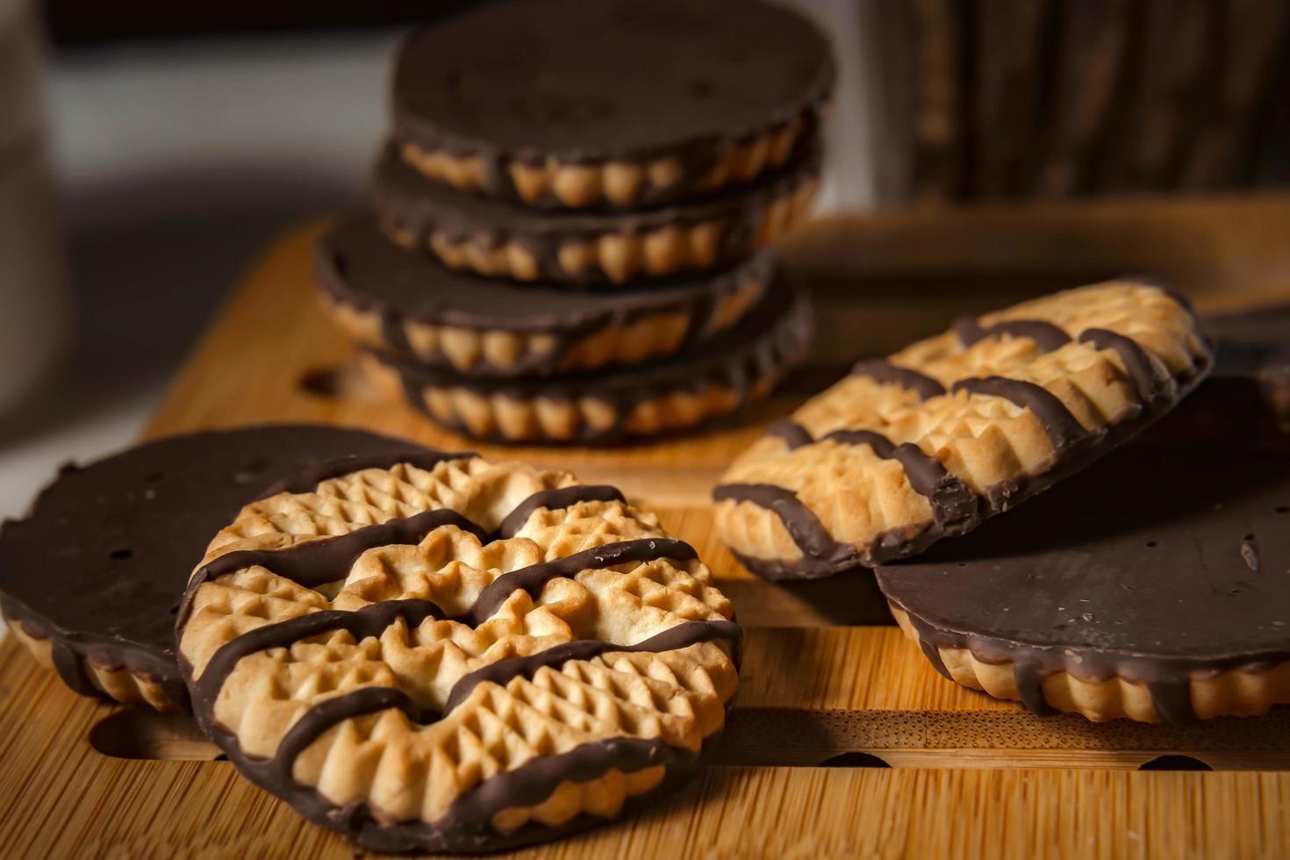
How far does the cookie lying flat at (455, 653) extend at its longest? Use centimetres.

My estimate is 6.1 cm.

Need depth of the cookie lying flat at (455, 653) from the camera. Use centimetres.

The cookie lying flat at (455, 653) sits about 27.7 cm away.

